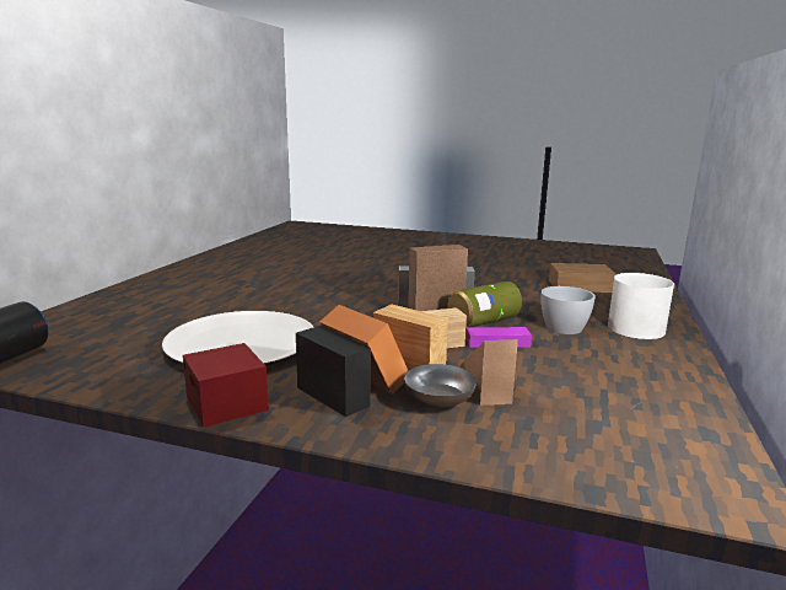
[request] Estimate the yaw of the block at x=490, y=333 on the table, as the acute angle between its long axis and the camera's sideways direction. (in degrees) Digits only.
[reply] 3
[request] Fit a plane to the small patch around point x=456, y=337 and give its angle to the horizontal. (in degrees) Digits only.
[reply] 90
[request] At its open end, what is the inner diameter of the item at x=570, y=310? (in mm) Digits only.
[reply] 83
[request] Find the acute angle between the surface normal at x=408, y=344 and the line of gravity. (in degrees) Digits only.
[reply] 90
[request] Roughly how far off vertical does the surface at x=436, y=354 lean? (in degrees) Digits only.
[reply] 0
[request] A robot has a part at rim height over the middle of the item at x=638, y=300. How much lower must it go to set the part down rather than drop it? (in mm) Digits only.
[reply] 85
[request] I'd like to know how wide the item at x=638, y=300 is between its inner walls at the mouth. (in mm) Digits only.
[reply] 91
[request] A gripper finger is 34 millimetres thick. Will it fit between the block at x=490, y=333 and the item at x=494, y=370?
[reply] yep
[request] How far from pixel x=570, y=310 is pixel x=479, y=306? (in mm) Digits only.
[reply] 148
